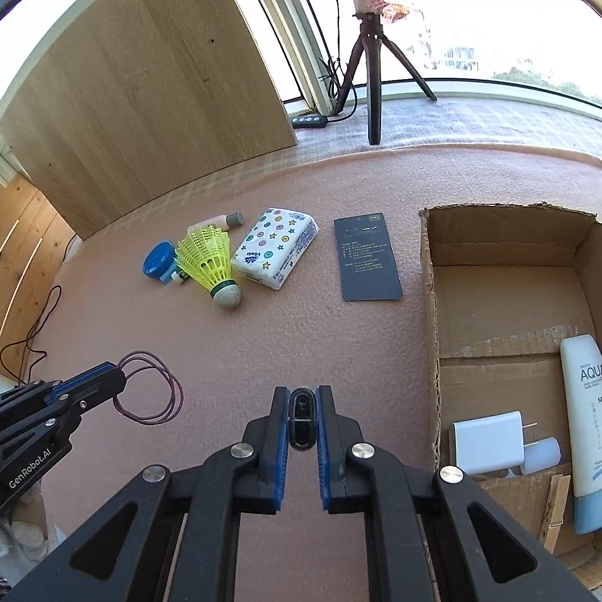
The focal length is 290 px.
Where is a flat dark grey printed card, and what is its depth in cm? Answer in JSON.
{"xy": [368, 259], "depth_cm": 24.1}
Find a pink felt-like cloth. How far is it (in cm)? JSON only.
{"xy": [253, 334], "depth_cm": 24.8}
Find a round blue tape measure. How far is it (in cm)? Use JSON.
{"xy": [157, 261], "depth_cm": 31.4}
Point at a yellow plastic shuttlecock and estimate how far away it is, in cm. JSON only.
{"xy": [207, 264], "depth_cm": 25.3}
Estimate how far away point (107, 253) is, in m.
0.429
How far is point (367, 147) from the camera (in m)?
0.313
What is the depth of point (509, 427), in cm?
13.0
